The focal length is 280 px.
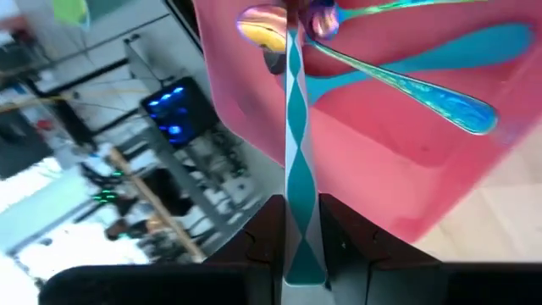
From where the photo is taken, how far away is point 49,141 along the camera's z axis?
6.991 ft

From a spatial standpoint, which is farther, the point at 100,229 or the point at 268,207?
the point at 100,229

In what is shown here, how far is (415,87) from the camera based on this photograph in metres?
0.158

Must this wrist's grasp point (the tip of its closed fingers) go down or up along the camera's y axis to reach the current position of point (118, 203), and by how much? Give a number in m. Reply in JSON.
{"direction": "down", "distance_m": 0.420}

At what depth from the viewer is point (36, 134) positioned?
81.31 inches

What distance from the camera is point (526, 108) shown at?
14.3 centimetres

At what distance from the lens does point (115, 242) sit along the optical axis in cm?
260.5

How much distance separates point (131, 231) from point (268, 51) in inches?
108.01

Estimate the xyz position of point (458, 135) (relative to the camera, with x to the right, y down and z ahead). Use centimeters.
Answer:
(12.3, -1.3, 18.0)

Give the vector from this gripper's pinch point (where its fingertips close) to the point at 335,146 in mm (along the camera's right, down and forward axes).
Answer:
(47, -27, 142)

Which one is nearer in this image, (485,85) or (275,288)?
(275,288)

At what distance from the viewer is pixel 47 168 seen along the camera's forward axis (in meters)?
2.384

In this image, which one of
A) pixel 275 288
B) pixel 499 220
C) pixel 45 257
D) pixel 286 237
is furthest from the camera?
pixel 45 257

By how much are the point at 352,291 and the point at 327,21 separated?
0.567 feet

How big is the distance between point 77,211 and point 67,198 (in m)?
0.150

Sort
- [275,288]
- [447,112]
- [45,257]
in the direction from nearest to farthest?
[275,288], [447,112], [45,257]

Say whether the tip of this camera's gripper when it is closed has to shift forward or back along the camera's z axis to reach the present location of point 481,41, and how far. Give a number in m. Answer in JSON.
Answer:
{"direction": "forward", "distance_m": 0.034}

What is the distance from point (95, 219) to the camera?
2.564 meters

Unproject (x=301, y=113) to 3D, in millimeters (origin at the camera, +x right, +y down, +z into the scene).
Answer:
(12, -19, 121)

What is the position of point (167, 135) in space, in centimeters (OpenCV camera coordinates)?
(-83.9, -16.4, 217.2)

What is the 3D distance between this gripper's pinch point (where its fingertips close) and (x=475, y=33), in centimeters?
13.2

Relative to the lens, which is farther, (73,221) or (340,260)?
(73,221)

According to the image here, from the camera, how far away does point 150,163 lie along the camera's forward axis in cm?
233.8

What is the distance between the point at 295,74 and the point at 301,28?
7.4cm

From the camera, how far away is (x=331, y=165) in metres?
0.256

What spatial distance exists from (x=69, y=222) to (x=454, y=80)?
315.7cm

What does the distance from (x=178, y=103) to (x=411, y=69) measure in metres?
2.233
